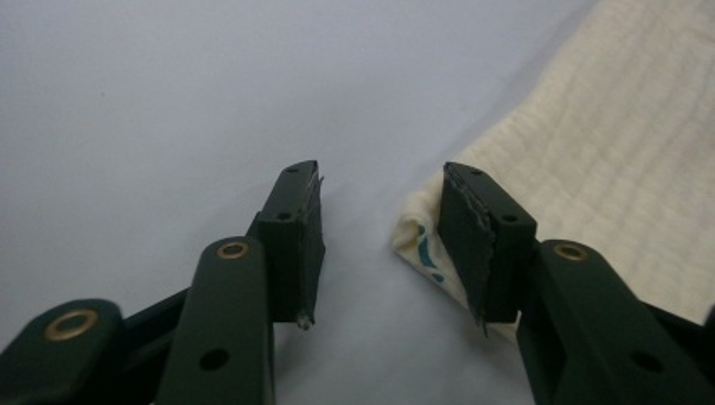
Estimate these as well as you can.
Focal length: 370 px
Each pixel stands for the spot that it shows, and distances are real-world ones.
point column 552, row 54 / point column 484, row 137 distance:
7.1cm.
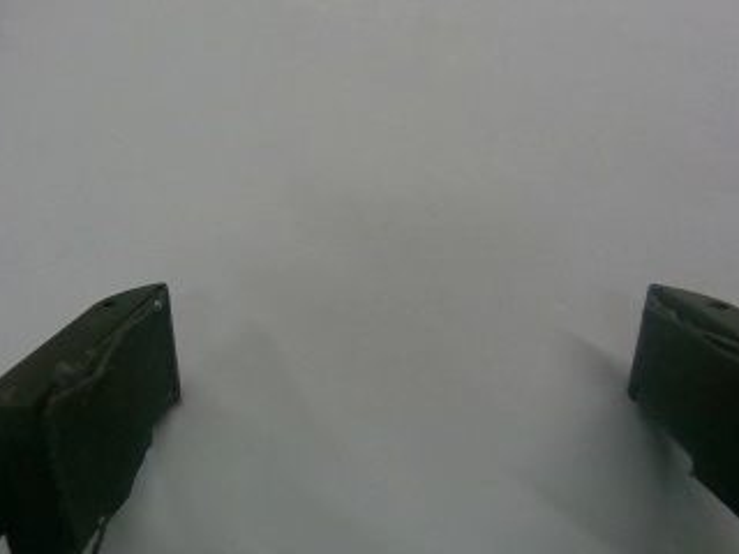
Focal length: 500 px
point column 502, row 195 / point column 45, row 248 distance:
11.6cm.
